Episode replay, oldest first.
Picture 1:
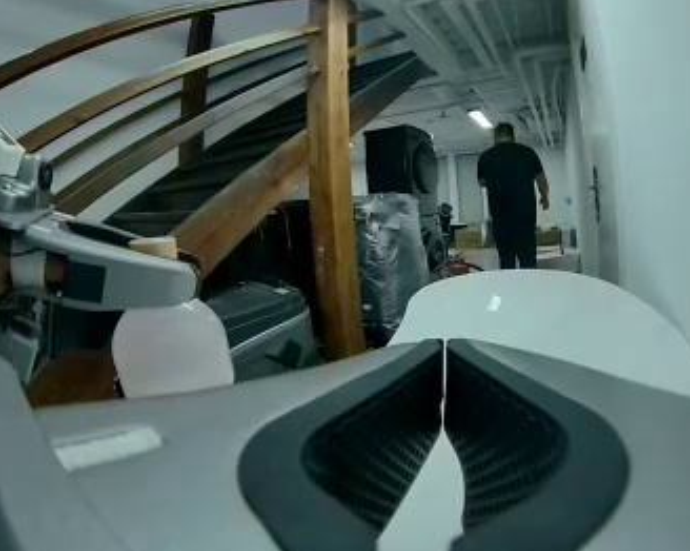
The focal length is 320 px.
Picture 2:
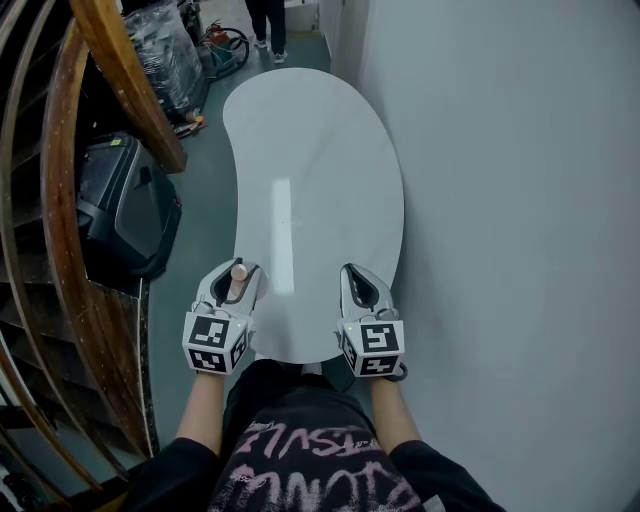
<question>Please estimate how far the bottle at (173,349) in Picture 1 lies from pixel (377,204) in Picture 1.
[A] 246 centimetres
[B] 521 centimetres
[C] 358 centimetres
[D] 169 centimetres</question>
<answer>[D] 169 centimetres</answer>
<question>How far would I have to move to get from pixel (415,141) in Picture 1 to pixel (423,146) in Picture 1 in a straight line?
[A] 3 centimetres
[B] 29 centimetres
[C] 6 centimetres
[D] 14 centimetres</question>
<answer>[D] 14 centimetres</answer>
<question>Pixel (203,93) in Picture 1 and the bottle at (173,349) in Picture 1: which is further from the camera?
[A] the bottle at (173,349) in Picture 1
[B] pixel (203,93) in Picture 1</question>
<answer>[B] pixel (203,93) in Picture 1</answer>
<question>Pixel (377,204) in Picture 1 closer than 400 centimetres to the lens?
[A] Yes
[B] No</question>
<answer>[A] Yes</answer>
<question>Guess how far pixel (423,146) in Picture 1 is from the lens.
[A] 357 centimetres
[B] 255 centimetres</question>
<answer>[B] 255 centimetres</answer>
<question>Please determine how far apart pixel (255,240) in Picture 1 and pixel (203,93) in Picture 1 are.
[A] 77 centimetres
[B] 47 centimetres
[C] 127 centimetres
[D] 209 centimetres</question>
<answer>[C] 127 centimetres</answer>
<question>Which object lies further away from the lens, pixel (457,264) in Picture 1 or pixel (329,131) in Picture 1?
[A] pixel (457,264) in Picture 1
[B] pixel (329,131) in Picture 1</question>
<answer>[A] pixel (457,264) in Picture 1</answer>
